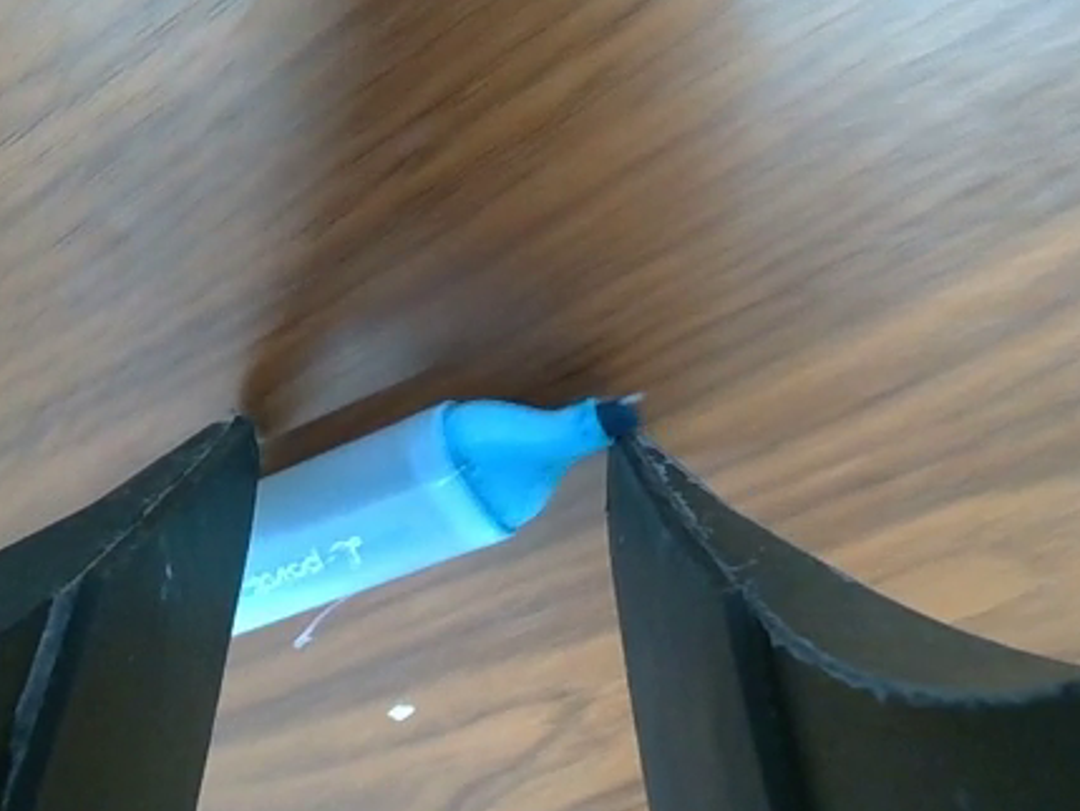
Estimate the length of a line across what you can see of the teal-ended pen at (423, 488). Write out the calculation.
Physical size ≈ 2.1 cm
Edge pixels: (400, 424), (448, 556)
Apparent size = √((448 - 400)² + (556 - 424)²) = 140 px
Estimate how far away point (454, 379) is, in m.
0.147
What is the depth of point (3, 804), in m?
0.069
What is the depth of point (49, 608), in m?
0.078
